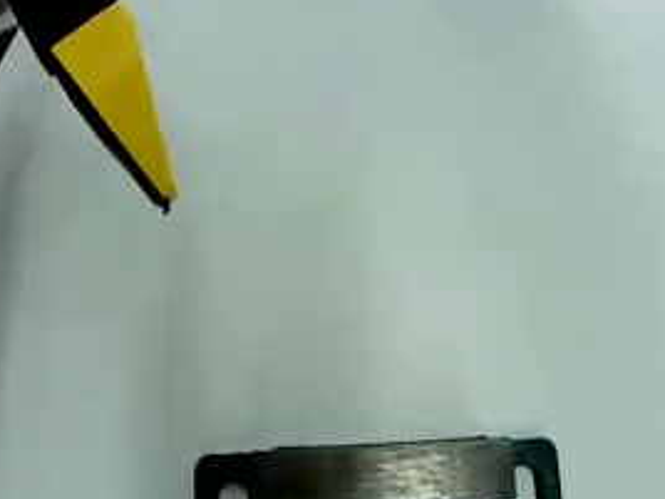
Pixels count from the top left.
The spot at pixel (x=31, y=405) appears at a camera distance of 19.7cm.
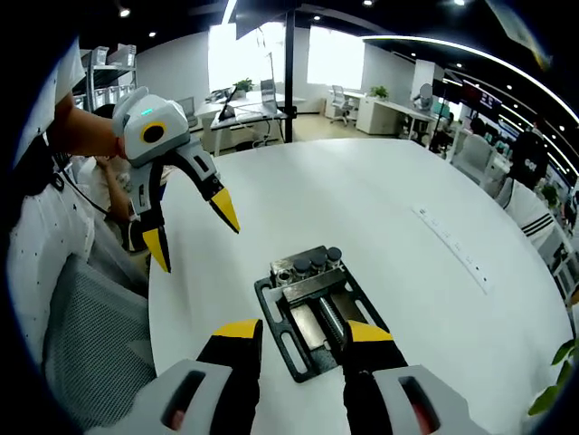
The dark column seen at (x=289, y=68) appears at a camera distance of 60.5cm.
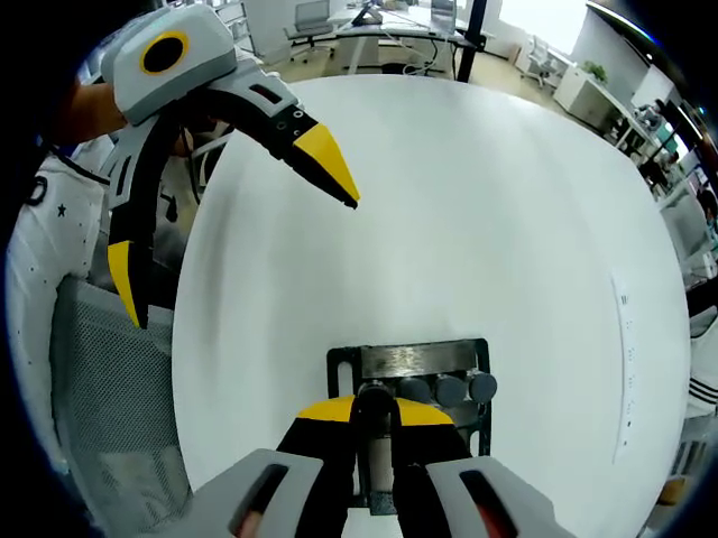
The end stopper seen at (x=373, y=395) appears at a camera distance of 12.1cm.
